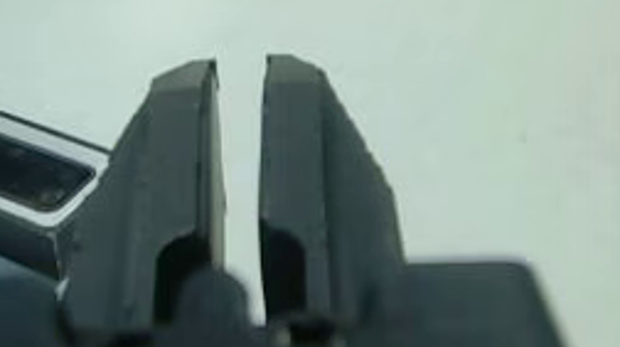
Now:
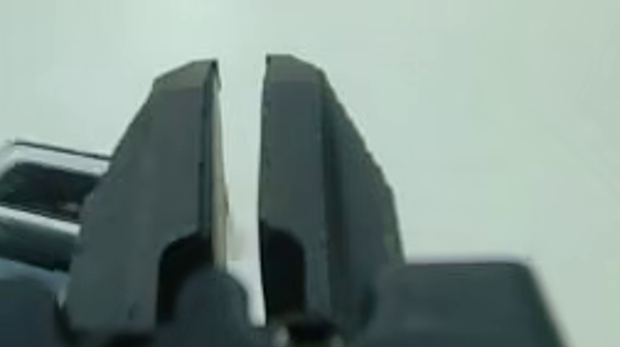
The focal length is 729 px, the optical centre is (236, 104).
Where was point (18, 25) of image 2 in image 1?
out of view
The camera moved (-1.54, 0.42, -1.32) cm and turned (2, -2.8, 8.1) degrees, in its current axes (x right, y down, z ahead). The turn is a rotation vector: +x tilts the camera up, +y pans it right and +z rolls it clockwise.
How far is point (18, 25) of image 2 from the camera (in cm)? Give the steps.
Same point in image 1: out of view, so can't triangulate
Depth ≈ 50.3 cm
